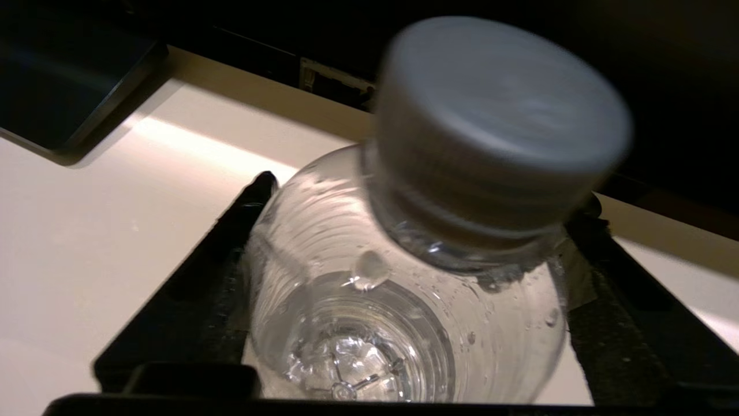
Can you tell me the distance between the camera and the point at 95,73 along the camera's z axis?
23.1cm

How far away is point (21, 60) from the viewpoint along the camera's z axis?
9.07 inches

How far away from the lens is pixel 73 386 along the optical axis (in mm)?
181

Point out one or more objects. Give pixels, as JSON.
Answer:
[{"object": "bottle", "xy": [404, 300]}, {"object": "pale cap", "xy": [496, 110]}]
